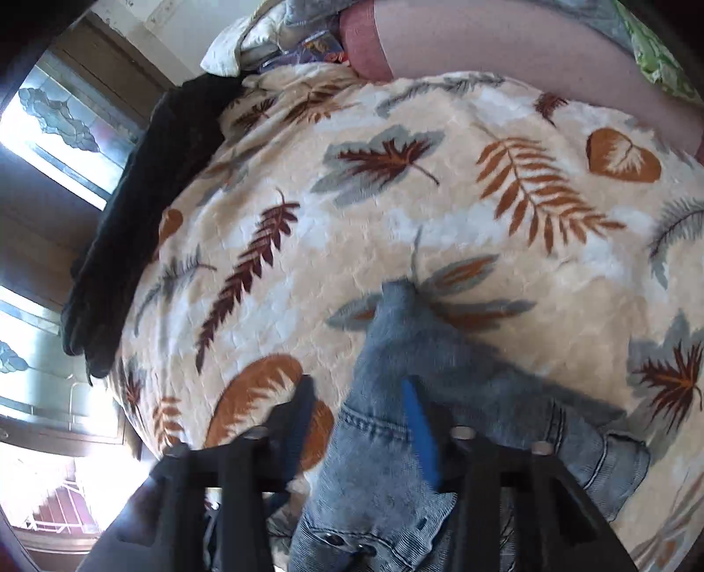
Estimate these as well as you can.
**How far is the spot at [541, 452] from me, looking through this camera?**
6.1 cm, roughly.

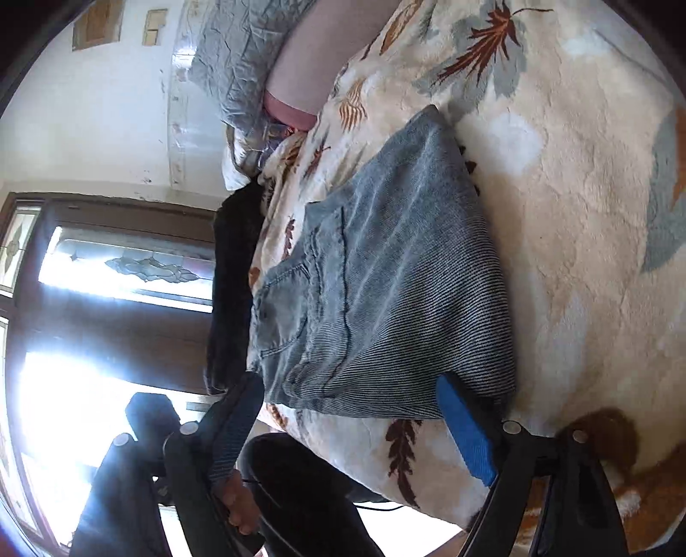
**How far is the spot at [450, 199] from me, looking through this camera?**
11.6 cm, roughly.

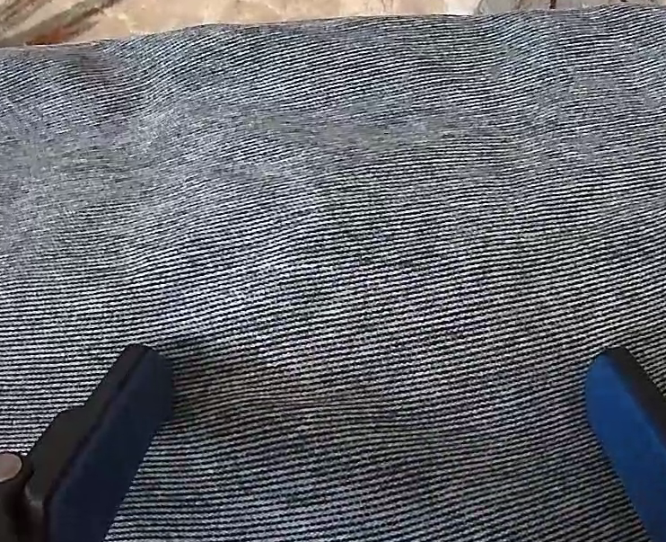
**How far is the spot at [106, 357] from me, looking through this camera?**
11.1 cm, roughly.

